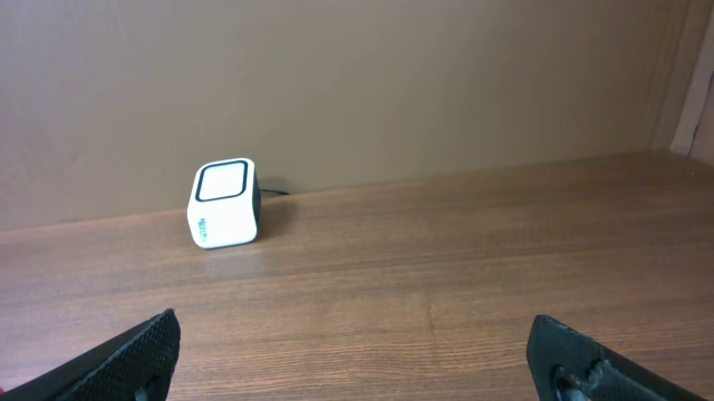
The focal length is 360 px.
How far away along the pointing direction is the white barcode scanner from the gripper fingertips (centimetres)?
~36.9cm

